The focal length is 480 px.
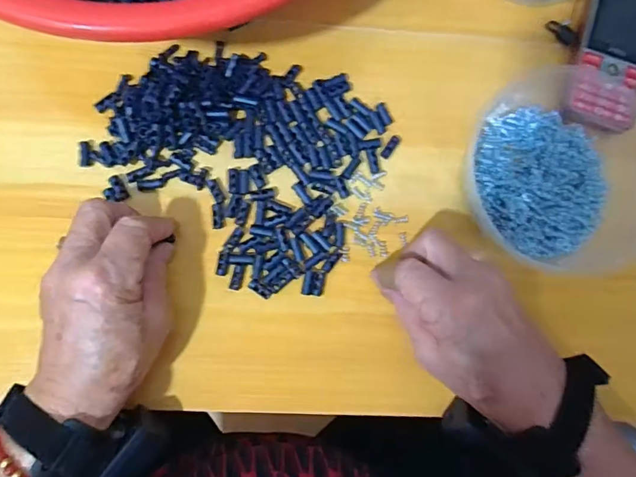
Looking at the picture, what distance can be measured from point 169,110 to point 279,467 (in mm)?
280

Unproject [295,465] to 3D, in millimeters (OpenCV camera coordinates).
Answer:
(-17, 176, 370)

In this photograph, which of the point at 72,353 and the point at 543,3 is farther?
the point at 543,3

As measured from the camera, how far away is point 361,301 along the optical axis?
1.195 feet

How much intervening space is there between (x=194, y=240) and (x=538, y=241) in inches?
10.08

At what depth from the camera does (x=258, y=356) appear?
35.2 cm

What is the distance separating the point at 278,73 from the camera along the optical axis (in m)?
0.372

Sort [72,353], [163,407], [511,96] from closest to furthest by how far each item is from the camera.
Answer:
[72,353], [163,407], [511,96]

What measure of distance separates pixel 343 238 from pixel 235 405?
14.7 cm

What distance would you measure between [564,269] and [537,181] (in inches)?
2.77

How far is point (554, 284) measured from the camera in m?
0.357

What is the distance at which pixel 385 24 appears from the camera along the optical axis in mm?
387

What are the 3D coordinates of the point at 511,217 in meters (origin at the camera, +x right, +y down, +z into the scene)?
(0.146, -0.016, 0.365)

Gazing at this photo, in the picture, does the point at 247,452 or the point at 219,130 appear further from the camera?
the point at 247,452

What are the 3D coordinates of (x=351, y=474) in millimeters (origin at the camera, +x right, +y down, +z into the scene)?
(26, 184, 374)

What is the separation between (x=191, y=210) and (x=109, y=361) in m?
0.125

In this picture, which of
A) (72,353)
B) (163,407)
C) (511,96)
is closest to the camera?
(72,353)

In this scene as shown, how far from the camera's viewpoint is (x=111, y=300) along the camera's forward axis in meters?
0.268

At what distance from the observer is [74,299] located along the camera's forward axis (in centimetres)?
26.7

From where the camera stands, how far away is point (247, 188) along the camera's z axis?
357 mm

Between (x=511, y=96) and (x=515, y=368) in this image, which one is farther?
(x=511, y=96)

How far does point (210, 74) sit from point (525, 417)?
0.316m

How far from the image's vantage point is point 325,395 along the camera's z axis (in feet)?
1.180
